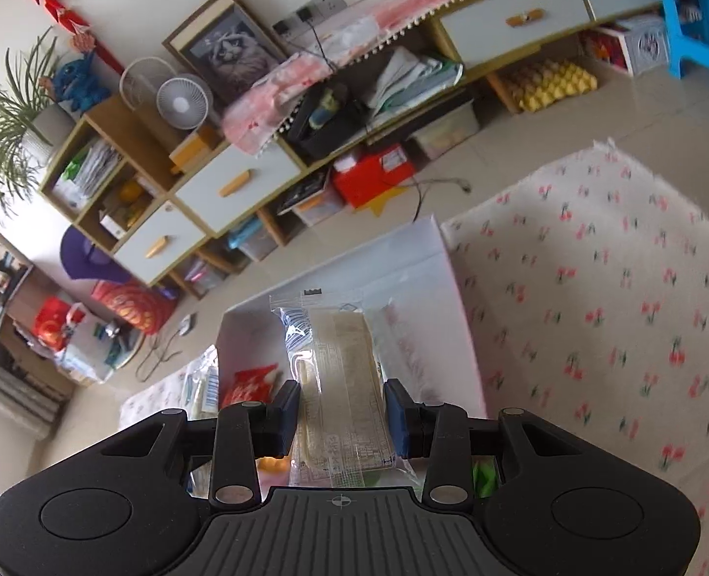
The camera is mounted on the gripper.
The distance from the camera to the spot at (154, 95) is 95.9 centimeters.
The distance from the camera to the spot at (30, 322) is 138.2 centimeters.
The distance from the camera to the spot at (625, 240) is 22.7 centimeters.
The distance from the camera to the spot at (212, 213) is 108.9 centimeters.
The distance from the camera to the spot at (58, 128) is 86.8 centimeters.
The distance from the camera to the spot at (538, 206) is 30.3 centimeters.
